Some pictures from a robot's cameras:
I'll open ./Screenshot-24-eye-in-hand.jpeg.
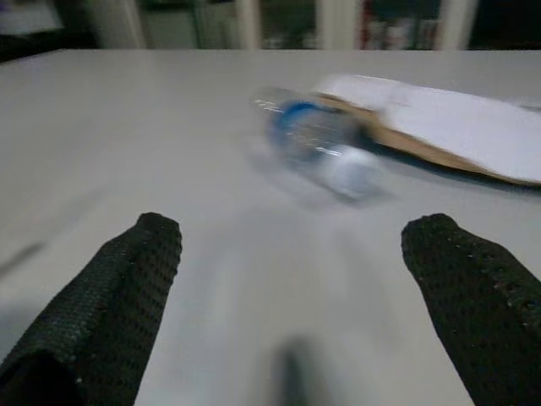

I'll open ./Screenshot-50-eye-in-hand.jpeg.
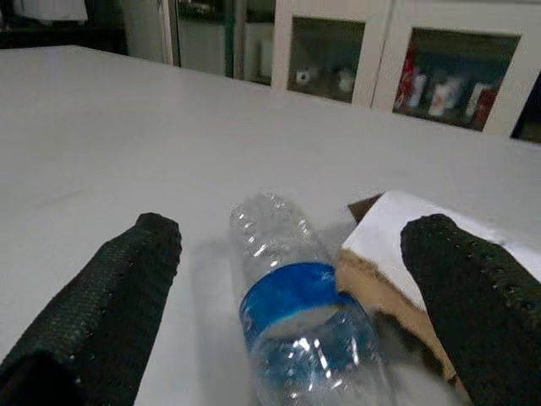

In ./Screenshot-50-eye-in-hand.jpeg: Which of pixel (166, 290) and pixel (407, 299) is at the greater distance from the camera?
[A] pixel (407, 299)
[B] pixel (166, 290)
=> A
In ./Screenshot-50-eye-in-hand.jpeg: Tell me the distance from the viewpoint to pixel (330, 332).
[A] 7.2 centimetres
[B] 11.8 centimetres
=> B
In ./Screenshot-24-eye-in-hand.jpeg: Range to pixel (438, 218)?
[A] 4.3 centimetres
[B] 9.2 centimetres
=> B
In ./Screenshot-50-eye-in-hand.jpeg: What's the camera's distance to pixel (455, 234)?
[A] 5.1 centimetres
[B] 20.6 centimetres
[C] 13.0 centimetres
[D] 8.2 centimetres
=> D
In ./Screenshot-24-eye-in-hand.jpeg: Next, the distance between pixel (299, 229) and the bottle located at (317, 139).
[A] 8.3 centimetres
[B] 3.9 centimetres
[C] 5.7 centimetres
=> A
